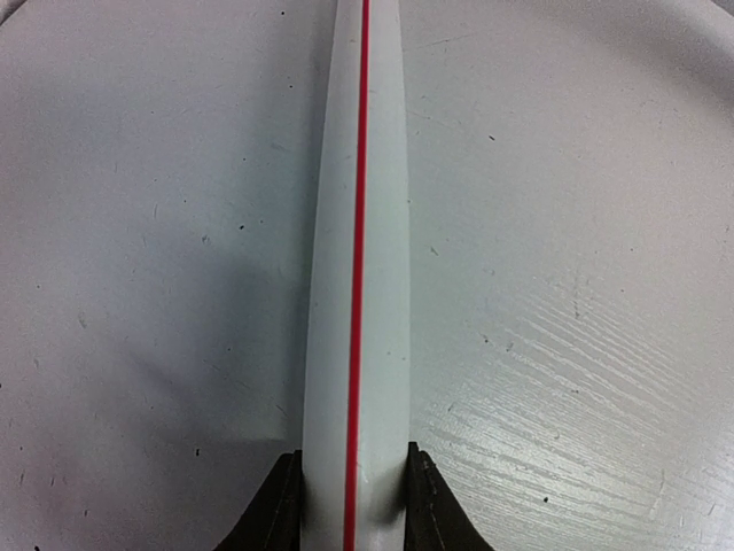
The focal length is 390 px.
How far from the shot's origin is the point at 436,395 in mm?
102

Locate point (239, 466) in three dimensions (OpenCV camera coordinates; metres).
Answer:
(-0.033, 0.056, 0.097)

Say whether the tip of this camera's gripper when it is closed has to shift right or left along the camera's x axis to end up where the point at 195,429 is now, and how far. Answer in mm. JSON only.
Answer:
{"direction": "left", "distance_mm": 48}

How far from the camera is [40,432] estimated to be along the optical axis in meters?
0.10

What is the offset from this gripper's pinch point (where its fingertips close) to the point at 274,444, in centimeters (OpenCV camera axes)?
(-2.3, -0.3, 0.6)

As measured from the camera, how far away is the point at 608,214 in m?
0.12

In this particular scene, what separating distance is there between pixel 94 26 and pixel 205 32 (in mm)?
103

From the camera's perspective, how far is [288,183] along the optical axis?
0.13m

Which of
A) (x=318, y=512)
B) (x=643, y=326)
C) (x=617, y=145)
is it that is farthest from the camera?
(x=617, y=145)

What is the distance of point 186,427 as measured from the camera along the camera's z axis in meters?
0.10

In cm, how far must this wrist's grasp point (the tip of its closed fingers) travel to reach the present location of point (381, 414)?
1.5

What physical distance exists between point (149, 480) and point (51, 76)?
22.9 centimetres

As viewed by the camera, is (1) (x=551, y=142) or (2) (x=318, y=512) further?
(1) (x=551, y=142)

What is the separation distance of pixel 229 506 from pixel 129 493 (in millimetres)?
36

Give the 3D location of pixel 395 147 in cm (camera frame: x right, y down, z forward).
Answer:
(1.3, -4.0, 12.6)

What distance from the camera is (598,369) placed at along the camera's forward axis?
0.332ft

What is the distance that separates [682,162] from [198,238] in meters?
0.20

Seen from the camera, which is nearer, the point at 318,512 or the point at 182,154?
the point at 318,512

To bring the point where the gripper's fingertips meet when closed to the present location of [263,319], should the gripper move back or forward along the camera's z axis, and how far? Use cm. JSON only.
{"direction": "forward", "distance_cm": 1.8}

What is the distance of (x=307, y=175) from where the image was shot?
0.418 feet

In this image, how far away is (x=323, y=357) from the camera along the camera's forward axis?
0.337ft

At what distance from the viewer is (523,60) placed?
144 millimetres

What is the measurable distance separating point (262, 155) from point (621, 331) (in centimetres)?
13.5

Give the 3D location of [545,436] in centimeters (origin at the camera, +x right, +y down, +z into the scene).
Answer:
(5.4, 4.8, 9.6)

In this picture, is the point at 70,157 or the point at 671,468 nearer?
the point at 671,468

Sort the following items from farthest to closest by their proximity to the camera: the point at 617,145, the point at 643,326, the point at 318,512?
the point at 617,145 > the point at 643,326 > the point at 318,512

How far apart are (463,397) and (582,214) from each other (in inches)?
2.92
